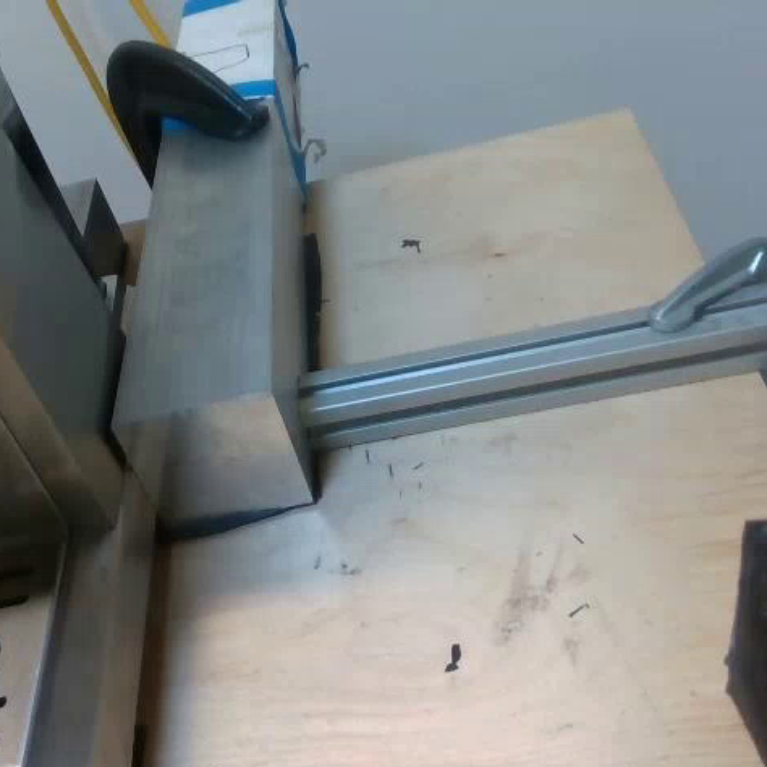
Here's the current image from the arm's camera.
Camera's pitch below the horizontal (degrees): 42
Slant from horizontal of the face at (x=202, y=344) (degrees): 1
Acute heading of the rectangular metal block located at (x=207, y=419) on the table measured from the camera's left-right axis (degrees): 86
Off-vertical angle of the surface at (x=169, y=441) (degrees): 1
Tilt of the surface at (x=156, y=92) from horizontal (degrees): 87
